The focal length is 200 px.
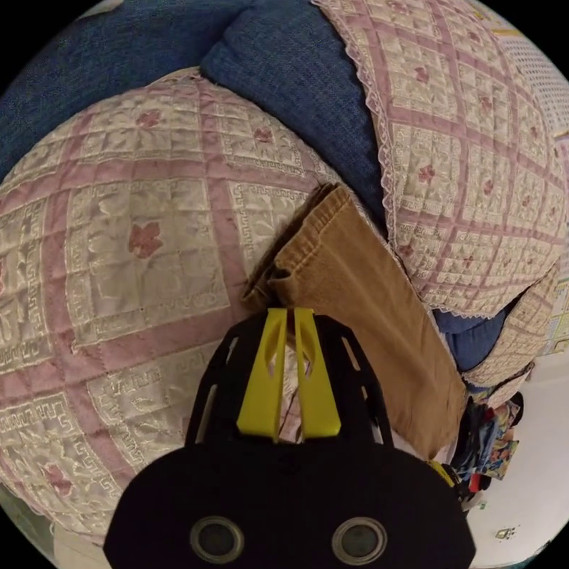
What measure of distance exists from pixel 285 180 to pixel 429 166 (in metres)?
0.36

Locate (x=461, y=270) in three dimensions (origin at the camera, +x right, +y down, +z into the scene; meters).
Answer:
(0.628, -0.069, 0.551)

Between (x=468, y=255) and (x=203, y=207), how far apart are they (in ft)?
2.53

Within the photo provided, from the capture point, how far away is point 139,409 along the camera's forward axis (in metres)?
0.17

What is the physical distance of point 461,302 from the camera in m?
0.64

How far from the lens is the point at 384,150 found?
1.230 ft

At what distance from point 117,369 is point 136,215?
0.20 meters

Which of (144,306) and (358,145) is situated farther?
(358,145)

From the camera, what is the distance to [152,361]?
0.20 m

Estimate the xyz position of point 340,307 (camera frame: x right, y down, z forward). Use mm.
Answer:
(112, 45, 391)

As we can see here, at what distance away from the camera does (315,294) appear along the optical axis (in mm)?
359

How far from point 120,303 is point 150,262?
0.210 feet

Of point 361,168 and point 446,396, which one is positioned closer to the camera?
point 361,168

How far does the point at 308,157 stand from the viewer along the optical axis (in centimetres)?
47.7

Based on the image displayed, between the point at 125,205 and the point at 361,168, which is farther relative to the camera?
the point at 361,168

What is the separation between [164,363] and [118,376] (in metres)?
0.06

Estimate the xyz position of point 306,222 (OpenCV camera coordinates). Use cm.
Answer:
(4.2, -11.9, 38.0)

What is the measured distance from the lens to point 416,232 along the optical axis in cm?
51.3

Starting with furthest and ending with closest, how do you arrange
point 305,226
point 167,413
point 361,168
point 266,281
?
point 361,168 → point 305,226 → point 266,281 → point 167,413

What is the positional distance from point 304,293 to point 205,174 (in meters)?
0.26

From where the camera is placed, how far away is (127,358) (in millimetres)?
182

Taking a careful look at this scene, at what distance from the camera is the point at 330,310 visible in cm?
37.4

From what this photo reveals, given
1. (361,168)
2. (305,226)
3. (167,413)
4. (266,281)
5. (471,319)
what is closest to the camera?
(167,413)
